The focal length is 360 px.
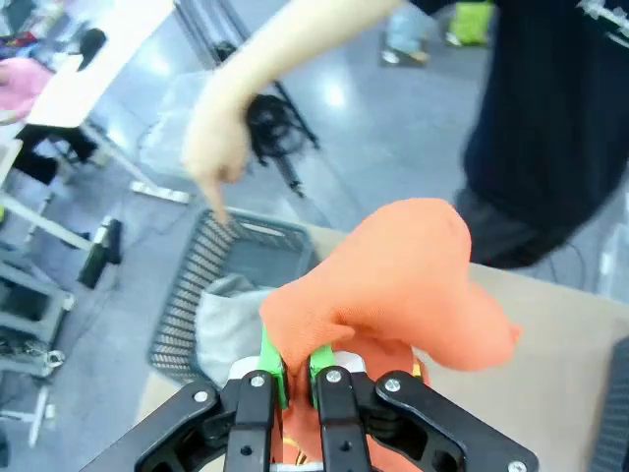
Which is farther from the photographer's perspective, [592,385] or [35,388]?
[35,388]

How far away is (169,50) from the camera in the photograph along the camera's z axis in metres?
2.658

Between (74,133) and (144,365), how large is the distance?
1710 millimetres

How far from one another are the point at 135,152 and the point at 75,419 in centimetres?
181.1

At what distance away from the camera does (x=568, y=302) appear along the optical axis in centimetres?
51.5

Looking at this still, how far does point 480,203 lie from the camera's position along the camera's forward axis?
717 millimetres

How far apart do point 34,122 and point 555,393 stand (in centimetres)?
207.7

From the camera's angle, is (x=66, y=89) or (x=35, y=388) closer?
(x=66, y=89)

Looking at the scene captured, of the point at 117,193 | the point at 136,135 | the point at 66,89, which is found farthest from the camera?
the point at 136,135

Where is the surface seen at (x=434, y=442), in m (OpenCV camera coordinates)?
(0.032, 0.051, 0.080)

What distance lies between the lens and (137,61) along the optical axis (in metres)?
2.754

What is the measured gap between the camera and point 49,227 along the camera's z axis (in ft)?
5.245

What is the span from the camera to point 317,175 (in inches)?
70.40

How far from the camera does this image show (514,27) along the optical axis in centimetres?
34.4

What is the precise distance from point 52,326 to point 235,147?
2.136 meters

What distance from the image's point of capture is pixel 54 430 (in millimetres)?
1619

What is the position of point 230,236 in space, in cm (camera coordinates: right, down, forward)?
(-16.8, -1.7, 70.6)

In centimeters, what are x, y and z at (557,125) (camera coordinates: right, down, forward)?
(34.7, -17.1, 40.5)

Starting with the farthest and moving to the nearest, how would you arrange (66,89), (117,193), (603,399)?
1. (117,193)
2. (66,89)
3. (603,399)

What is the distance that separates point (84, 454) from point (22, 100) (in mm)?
2039

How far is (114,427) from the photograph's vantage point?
1.543m

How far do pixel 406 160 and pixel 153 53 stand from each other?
2.558 meters

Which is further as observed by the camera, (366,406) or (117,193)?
(117,193)
